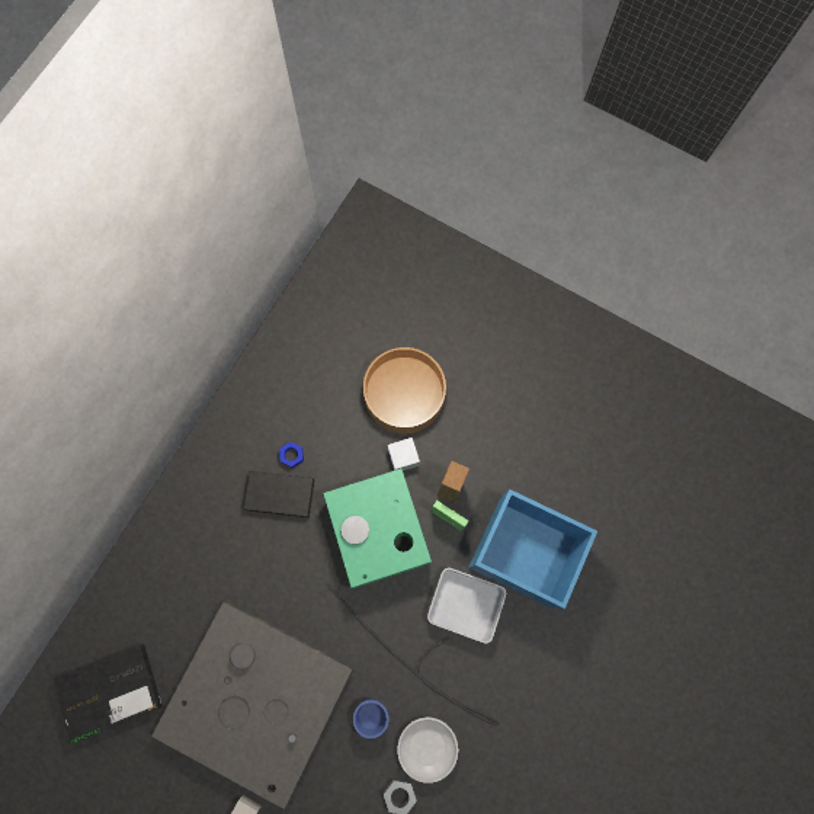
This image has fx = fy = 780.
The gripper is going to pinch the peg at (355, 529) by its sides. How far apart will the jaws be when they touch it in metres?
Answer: 0.038m.
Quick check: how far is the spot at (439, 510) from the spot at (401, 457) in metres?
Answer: 0.100m.
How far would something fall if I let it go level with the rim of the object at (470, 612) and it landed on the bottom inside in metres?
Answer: 0.029m.
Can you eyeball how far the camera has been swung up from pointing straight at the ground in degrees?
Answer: 14 deg.
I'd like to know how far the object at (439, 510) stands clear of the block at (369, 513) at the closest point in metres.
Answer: 0.025m.
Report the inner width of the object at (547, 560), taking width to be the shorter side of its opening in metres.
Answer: 0.098m.
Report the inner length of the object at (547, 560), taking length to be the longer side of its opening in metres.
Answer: 0.116m.
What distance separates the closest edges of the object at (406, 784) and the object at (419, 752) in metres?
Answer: 0.007m.
